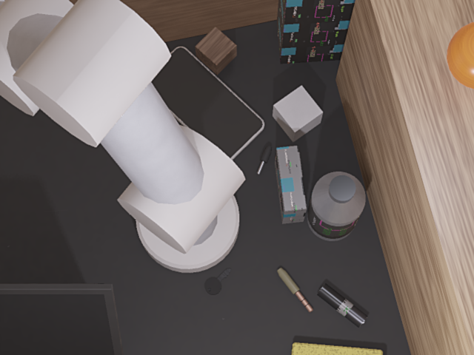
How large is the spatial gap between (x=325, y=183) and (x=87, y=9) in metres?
0.418

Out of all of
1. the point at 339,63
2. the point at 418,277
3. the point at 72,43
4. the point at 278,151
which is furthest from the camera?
the point at 339,63

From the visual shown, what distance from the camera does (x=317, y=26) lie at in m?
1.316

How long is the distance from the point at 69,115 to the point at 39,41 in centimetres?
10.7

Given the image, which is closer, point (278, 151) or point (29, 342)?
point (29, 342)

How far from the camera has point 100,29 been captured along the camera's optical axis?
944mm

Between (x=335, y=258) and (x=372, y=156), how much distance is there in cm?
15.1

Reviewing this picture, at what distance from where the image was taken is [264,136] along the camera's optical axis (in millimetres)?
1409

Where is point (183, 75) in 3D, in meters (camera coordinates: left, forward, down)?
(0.070, 1.422, -0.133)

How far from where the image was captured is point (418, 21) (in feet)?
3.610

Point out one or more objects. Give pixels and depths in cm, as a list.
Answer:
- block [297, 113]: 137.1 cm
- battery [342, 305]: 133.6 cm

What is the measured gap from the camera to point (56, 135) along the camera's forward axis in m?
1.410

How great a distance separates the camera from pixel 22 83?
961 millimetres

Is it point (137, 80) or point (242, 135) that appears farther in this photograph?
point (242, 135)

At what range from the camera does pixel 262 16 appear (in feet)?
7.093

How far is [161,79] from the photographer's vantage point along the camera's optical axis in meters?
1.421

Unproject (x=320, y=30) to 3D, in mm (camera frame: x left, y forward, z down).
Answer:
(-101, 1330, -178)

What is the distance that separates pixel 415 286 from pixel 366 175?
199 mm
